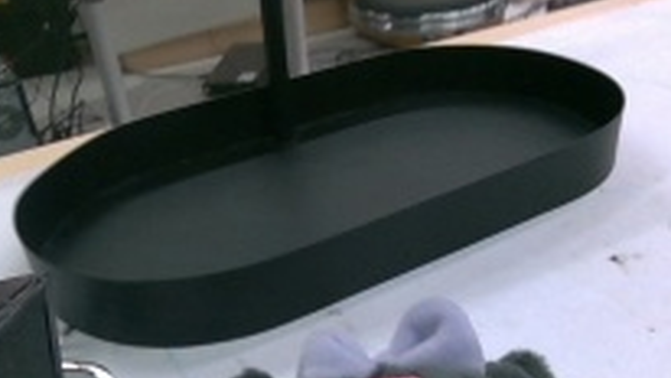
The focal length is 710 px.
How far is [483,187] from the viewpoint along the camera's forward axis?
0.288 m

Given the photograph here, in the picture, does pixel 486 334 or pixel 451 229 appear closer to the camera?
pixel 486 334

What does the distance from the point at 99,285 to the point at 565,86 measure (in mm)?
283

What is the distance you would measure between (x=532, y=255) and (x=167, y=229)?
0.162 m

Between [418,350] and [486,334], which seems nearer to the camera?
[418,350]

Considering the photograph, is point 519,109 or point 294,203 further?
point 519,109

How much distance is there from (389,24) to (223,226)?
1146 mm

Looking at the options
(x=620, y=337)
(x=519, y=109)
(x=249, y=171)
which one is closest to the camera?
(x=620, y=337)

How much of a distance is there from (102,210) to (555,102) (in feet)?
0.845

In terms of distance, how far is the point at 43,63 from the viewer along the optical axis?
2748 millimetres

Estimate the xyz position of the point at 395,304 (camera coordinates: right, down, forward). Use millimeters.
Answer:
(23, 44, 265)

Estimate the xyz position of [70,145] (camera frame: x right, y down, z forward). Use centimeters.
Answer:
(-17.8, -2.9, 47.9)

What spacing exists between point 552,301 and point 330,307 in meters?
0.083

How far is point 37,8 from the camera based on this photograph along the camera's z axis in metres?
2.672

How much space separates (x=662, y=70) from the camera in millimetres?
462

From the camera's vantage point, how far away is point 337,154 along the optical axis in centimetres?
38.4

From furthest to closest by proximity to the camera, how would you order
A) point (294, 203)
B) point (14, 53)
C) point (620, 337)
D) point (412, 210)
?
point (14, 53) → point (294, 203) → point (412, 210) → point (620, 337)

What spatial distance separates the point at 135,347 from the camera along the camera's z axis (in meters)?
0.254

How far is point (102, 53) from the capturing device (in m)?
1.818

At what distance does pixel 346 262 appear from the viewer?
10.35 inches

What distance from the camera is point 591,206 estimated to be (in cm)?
32.0

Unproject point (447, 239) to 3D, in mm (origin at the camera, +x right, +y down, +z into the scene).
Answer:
(46, 21, 289)

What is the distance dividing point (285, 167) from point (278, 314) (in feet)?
0.421
